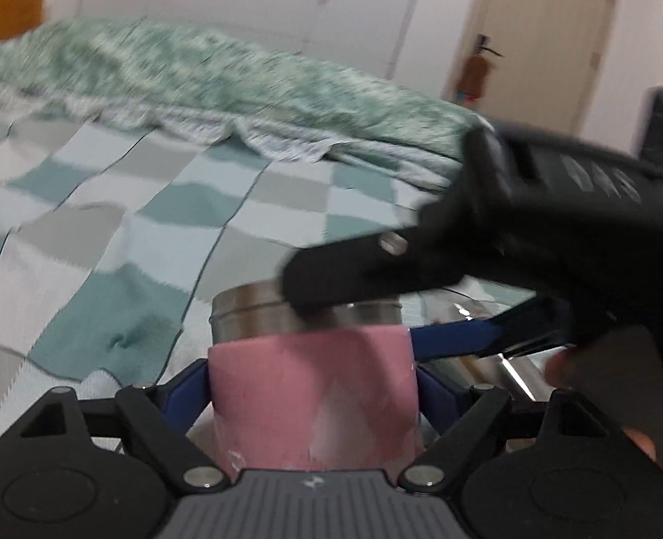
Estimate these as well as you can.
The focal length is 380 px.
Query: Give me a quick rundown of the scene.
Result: A black gripper with blue pads is around a pink container with a metal rim, above a checked bedspread. A crumpled green patterned cover lies further back on the bed. Behind that there are white panels and a beige door with something brown hanging from its handle.
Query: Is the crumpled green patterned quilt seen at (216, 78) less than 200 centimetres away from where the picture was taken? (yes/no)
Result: yes
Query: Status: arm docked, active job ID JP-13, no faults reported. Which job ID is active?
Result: JP-13
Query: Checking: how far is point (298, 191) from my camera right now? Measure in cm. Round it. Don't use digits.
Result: forty-seven centimetres
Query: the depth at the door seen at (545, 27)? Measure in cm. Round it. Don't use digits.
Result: one hundred forty-seven centimetres
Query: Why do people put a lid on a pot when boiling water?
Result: It traps heat so the water boils faster.
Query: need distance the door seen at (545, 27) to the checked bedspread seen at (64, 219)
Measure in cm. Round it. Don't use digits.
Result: two hundred twenty-two centimetres
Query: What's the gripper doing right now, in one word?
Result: Grasping
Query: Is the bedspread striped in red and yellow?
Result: No, it's green, grey and white checks.
